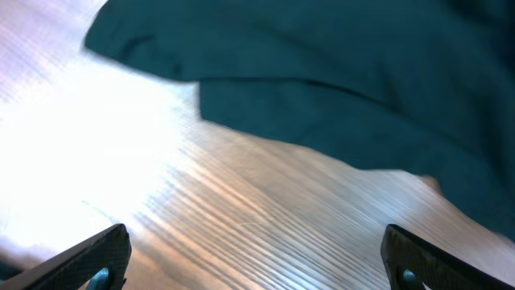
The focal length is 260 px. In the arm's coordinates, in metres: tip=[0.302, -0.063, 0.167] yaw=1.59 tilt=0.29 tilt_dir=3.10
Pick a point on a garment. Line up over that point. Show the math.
Garment: pixel (368, 80)
Spot straight below the gripper: (254, 149)
Gap right in the image ≈ 0.112 m
Gap up in the image ≈ 0.070 m
Image right, in the arm's axes = (cos(yaw), sin(yaw)) = (cos(1.59), sin(1.59)) = (-0.019, 1.000)
Image up, in the arm's axes = (-sin(yaw), cos(yaw)) = (-1.000, -0.019)
Move = gap right · image right + gap up · image up = 0.112 · (-0.019, 1.000) + 0.070 · (-1.000, -0.019) = (-0.072, 0.111) m
Goal = tip + move = (0.302, -0.063) + (-0.072, 0.111) = (0.230, 0.048) m
Distance to move = √((-0.072)² + 0.111²) = 0.132 m
Lined up before moving (within 0.02 m)? 0.132 ≥ 0.02, so no
